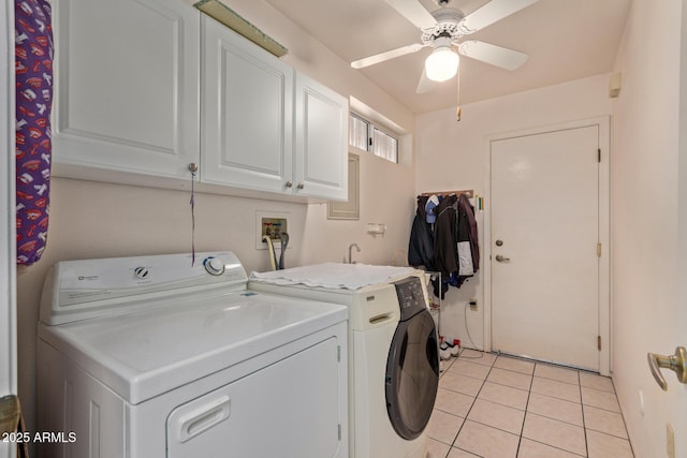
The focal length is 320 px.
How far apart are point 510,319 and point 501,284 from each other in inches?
13.4

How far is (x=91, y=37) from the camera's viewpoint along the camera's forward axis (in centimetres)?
91

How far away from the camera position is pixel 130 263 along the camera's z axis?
1143 millimetres

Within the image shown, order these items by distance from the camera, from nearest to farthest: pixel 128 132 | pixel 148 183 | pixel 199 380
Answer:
pixel 199 380, pixel 128 132, pixel 148 183

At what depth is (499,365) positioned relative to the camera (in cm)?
294

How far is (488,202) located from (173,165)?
2.96 meters

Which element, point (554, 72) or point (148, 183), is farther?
point (554, 72)

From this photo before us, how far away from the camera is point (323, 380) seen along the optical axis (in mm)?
1086

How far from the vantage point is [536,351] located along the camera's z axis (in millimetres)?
3021

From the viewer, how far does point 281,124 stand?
1.52 metres

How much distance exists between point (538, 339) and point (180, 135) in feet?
11.0

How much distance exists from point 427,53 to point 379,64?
1.30ft

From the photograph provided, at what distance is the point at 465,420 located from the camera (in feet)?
6.81

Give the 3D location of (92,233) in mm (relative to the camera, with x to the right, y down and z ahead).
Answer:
(-918, 16, 1167)

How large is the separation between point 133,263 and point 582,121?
347 cm

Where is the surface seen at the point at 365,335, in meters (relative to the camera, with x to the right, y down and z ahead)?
(0.08, 0.41, 1.23)

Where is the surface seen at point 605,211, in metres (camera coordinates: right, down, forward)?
(2.24, -0.15, 2.72)

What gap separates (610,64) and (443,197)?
1.66 metres

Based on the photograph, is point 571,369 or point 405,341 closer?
point 405,341

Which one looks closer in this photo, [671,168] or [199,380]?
[199,380]

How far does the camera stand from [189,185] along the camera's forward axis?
1.29 meters

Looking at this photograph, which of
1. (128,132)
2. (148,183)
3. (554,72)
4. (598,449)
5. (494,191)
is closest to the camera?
(128,132)

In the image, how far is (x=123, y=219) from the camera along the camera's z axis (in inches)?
49.2
